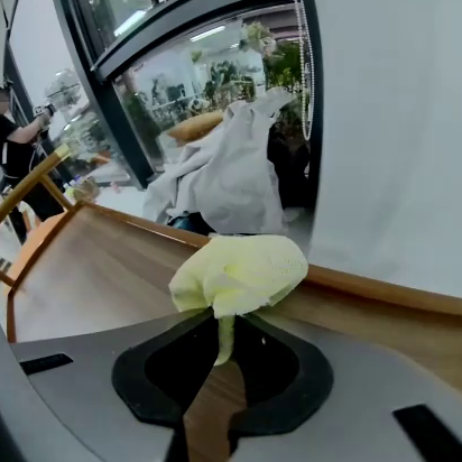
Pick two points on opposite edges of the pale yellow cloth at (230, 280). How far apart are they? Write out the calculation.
Actual span ≈ 5.2 cm
Opposite edges: (198, 250), (259, 307)
Span in the image = √((259 − 198)² + (307 − 250)²) = 83 px
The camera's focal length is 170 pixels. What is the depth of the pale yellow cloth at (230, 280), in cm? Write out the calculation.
Distance from the camera = focal length × actual span / span in the image = 170 × 5.2 / 83 = 10.7 cm
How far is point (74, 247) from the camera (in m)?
0.231
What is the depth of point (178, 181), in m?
0.506
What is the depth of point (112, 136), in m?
0.698
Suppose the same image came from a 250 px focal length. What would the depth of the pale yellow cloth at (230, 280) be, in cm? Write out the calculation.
Distance from the camera = focal length × actual span / span in the image = 250 × 5.2 / 83 = 15.7 cm
